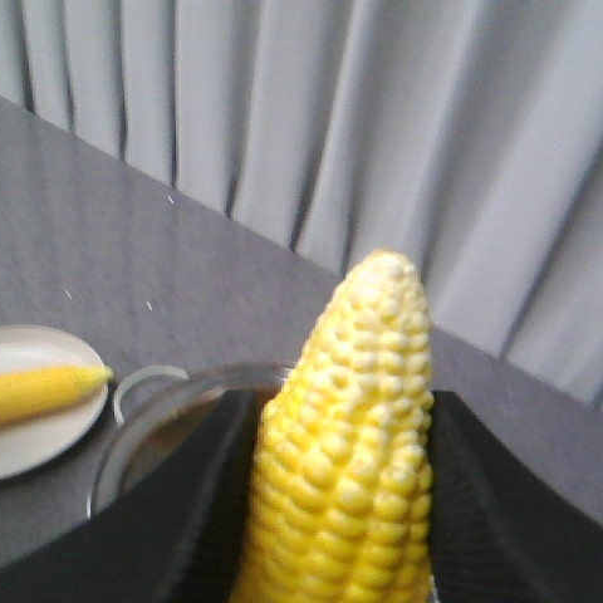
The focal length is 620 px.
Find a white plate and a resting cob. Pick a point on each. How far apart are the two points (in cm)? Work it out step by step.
White plate: at (0, 452), depth ≈ 58.5 cm
Resting cob: at (341, 478), depth ≈ 9.5 cm
Gap in the image plane ≈ 34.0 cm
Depth gap = 58.5 - 9.5 = 49.0 cm
Distance = √(gap in the image plane² + depth gap²) = √(34.0² + 49.0²) = 59.6 cm
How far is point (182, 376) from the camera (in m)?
0.543
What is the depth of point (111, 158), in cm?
102.5
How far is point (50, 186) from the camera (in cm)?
94.2
